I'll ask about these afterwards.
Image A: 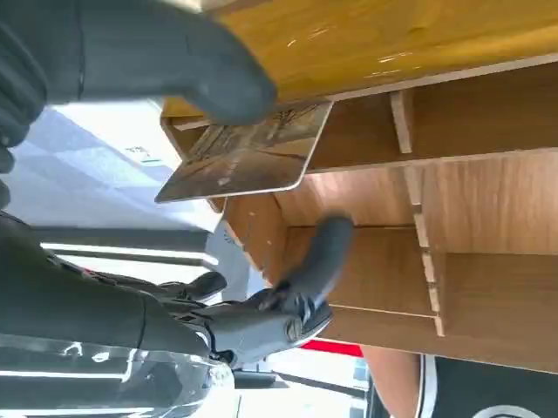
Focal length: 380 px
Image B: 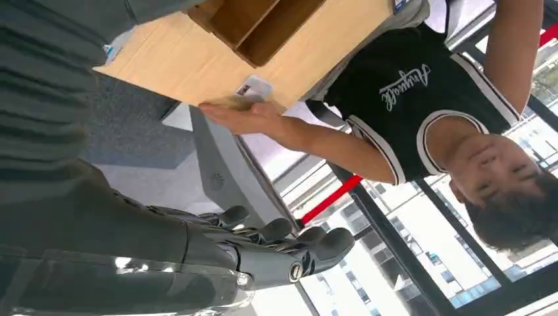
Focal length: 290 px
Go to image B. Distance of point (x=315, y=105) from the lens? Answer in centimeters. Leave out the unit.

104.4

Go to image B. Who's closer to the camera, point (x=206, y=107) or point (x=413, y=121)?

point (x=206, y=107)

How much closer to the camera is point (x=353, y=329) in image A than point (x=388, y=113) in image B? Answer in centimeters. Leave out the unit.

56.2

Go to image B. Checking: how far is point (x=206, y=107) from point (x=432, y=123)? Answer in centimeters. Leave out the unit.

57.1

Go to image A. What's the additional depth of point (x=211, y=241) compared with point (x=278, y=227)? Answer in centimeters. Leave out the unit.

369.1

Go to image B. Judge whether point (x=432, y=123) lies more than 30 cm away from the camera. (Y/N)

Y

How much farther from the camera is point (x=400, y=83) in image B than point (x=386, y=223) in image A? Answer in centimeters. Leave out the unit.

56.2

